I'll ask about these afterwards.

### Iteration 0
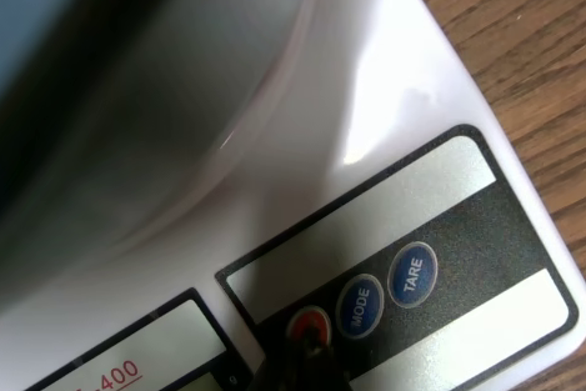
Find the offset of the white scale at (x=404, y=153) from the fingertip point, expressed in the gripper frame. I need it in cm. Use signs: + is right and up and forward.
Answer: [2.3, 4.5, 1.7]

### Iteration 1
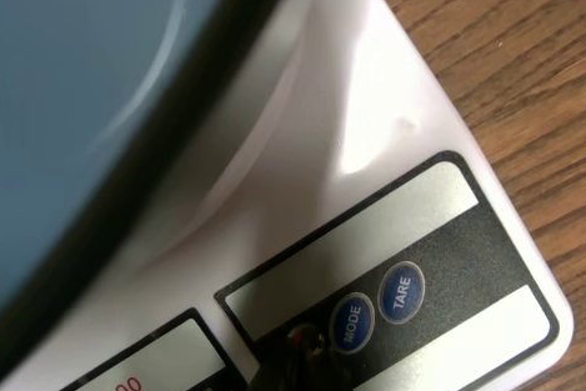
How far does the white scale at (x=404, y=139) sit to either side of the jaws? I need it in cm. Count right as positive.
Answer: 2.4

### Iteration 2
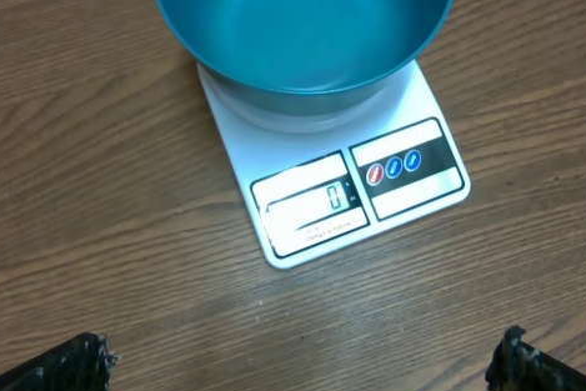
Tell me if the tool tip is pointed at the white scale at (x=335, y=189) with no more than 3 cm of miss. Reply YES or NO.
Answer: NO

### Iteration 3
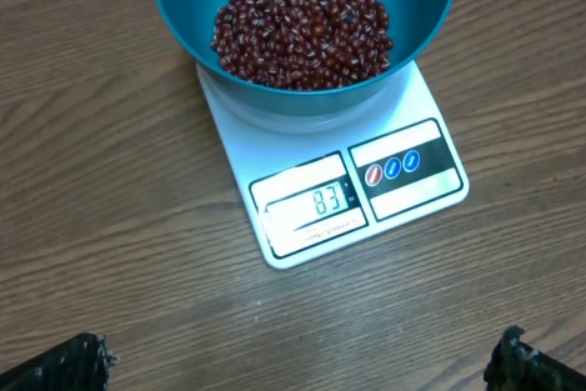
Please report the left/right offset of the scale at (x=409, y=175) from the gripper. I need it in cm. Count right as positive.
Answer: 7.3

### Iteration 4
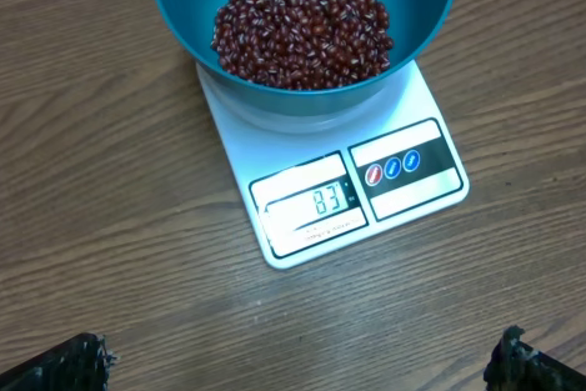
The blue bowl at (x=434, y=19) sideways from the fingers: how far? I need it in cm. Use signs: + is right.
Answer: 7.2
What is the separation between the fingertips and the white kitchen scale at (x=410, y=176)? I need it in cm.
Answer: 21.0

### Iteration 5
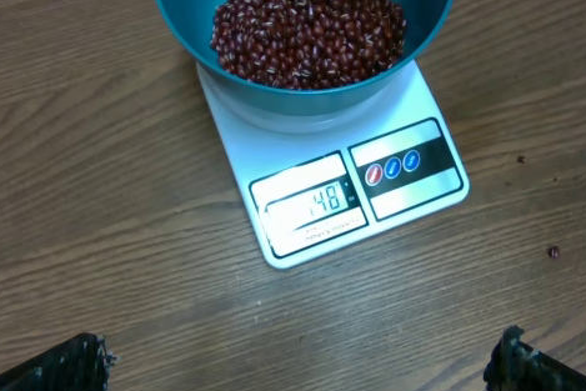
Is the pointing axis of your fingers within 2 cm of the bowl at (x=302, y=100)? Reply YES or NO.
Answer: NO
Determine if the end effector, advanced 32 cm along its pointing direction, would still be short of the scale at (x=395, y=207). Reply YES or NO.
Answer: NO
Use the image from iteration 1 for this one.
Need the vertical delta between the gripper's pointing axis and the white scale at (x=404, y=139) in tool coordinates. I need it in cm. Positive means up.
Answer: 4.6
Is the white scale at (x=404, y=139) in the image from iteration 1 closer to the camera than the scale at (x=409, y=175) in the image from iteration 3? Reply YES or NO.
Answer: YES
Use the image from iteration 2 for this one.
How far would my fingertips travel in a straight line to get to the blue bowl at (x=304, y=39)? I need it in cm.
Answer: 24.3
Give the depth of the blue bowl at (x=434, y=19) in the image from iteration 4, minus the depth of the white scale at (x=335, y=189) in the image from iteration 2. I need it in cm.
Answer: -5.6
